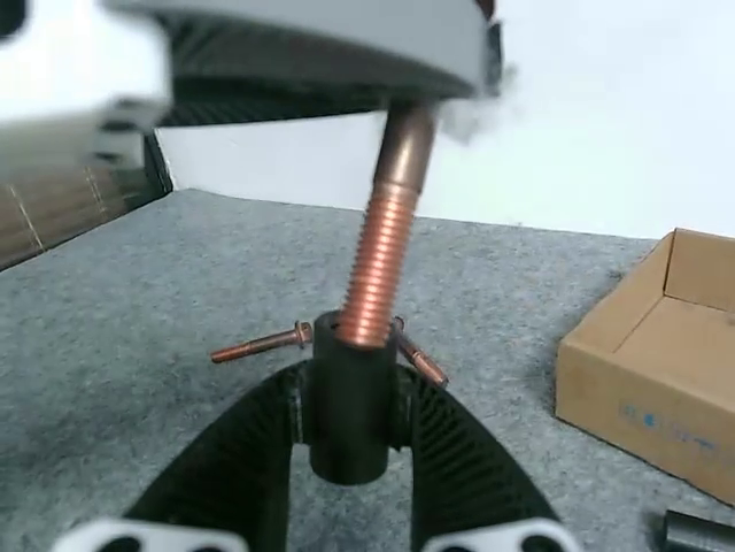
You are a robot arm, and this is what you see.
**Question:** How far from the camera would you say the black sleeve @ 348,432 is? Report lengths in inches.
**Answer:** About 4.5 inches

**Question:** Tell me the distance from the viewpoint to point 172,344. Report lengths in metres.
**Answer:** About 0.407 metres

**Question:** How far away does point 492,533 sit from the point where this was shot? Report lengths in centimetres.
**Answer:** About 7.5 centimetres

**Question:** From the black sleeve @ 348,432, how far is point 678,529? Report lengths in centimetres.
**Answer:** About 17.0 centimetres

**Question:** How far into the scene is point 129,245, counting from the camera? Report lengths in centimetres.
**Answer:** About 60.6 centimetres

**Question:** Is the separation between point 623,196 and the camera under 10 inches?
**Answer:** Nope

